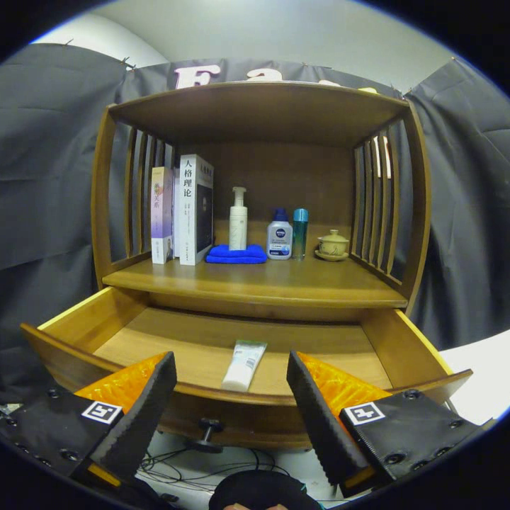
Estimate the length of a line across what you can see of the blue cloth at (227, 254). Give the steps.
Physical span ≈ 12.5 cm
Edge pixels: (208, 254), (265, 254)
Apparent span = 265 - 208 = 57 px
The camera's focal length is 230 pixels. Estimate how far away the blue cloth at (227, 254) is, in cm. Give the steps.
Depth = focal length * physical span / apparent span = 230 * 12.5 / 57 = 50.4 cm
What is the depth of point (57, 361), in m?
0.185
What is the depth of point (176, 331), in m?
0.410
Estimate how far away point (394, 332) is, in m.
0.276
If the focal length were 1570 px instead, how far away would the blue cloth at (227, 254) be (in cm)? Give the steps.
Depth = focal length * physical span / apparent span = 1570 * 12.5 / 57 = 344.3 cm
